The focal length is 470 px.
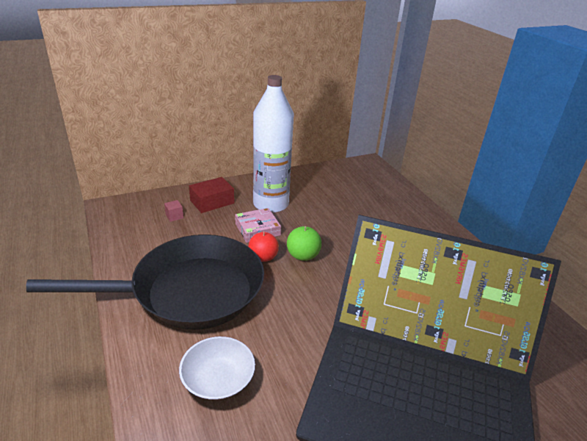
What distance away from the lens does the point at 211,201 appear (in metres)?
1.106

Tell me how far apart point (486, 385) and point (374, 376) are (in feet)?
0.582

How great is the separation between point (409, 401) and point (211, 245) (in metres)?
0.483

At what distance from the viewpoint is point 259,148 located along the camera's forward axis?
1.042 metres

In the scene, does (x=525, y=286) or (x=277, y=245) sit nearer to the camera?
(x=525, y=286)

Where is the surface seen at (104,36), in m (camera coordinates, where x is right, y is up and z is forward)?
(-0.449, 0.437, 1.117)

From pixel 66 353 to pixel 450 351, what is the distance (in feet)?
4.297

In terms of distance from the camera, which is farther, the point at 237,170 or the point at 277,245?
the point at 237,170

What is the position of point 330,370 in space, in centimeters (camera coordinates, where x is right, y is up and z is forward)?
(5.9, -23.8, 75.0)

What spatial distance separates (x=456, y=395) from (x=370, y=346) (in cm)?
14.9

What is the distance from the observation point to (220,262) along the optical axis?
96.1 centimetres

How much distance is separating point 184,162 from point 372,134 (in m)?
1.503

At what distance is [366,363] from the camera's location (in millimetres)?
763

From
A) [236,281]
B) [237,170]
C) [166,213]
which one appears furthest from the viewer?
[237,170]

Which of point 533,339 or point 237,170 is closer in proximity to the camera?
point 533,339

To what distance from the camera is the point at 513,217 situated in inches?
77.22

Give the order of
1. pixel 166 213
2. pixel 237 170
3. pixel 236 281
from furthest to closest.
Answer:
1. pixel 237 170
2. pixel 166 213
3. pixel 236 281

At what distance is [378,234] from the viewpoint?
31.73 inches

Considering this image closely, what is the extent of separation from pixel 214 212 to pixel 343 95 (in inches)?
24.42

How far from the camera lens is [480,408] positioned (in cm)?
70.7

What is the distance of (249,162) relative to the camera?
57.94 inches

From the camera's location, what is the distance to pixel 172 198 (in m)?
1.154

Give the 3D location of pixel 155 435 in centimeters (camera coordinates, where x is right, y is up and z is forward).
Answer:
(-19.4, -30.1, 65.9)
